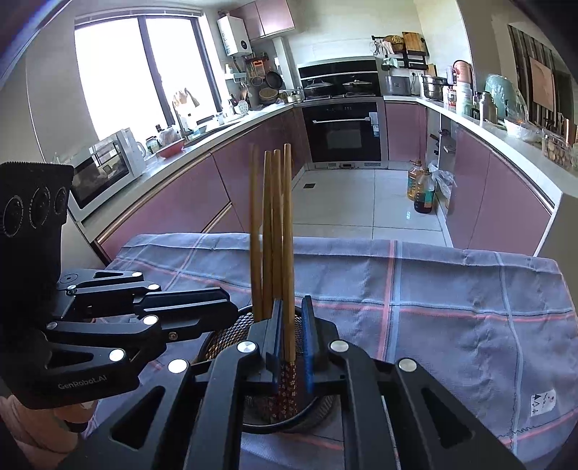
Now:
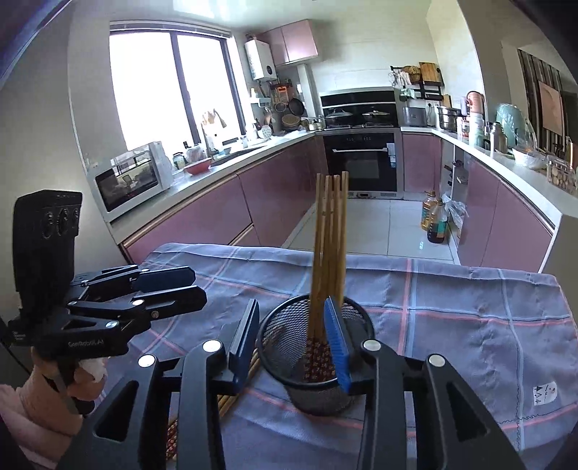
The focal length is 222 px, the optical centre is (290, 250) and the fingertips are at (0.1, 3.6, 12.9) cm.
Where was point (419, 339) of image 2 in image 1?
[403, 341]
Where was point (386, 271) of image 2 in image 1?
[365, 257]
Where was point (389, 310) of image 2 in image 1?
[368, 306]
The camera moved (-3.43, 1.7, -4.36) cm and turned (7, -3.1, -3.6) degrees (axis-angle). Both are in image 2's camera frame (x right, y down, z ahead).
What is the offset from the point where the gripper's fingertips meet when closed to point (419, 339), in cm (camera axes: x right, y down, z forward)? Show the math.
In image 1: (403, 341)
Lens distortion: noticeable, but triangulation still works here
Corrected for the turn = (403, 341) rotated by (-7, 3.1, 3.6) degrees = (419, 386)
Shift in y = 386 − 339 = 47 px
Pixels from centre = 386 − 250 = 136 px
Depth = (focal length × move down − pixels from centre × move ahead) / shift = (222 × 1.7 − 136 × (-4.36)) / 47 = (377.4 − (-592.96)) / 47 = 970.36 / 47 = 20.6 cm
Right of the camera ≈ 14.6 cm
Down from the camera ≈ 10.1 cm
Offset = (right, down, depth) − fingertips = (14.6, 10.1, 20.6) − (0.1, 3.6, 12.9) = (14.5, 6.5, 7.7) cm
Between the fingers? no
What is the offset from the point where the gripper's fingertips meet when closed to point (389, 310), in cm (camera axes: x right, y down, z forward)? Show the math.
In image 1: (368, 306)
Lens distortion: too large to triangulate
Depth by eye ≈ 25.8 cm
Right of the camera ≈ 12.7 cm
Down from the camera ≈ 7.7 cm
Offset = (right, down, depth) − fingertips = (12.7, 7.7, 25.8) − (0.1, 3.6, 12.9) = (12.6, 4.1, 12.9) cm
Between the fingers? no
